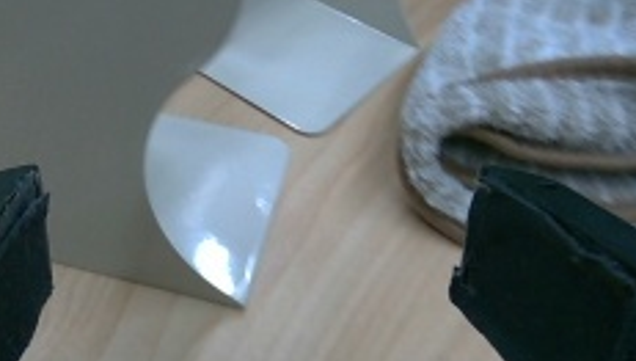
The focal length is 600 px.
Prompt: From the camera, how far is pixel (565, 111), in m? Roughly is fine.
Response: approximately 0.23 m

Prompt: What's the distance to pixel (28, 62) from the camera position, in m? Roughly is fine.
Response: approximately 0.15 m

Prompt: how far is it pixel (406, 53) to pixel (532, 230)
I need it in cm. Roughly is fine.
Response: approximately 23 cm

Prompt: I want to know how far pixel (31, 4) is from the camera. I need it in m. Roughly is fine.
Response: approximately 0.14 m

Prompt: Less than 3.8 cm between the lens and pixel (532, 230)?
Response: nope

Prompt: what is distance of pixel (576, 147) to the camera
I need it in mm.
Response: approximately 231 mm

